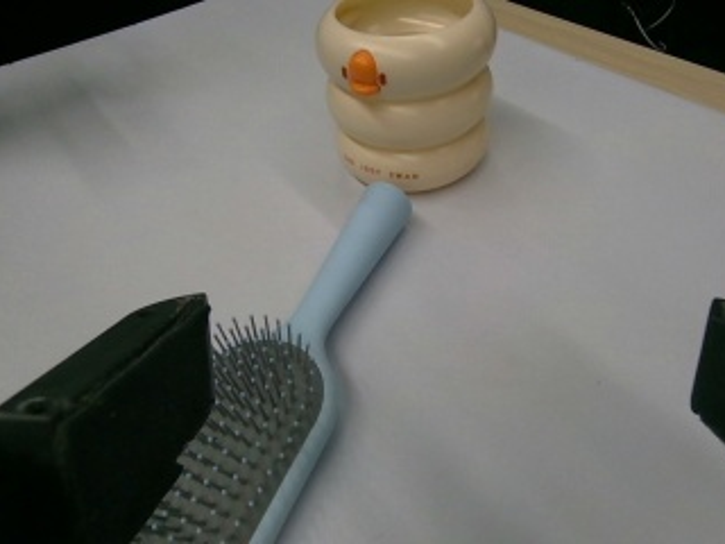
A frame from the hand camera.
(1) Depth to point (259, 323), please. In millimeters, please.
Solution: 266 millimeters
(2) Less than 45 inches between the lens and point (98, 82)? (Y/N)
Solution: Y
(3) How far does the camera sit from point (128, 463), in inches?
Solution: 2.7 inches
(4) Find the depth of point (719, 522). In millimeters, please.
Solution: 169 millimeters
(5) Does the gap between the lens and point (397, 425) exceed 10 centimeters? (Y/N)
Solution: Y
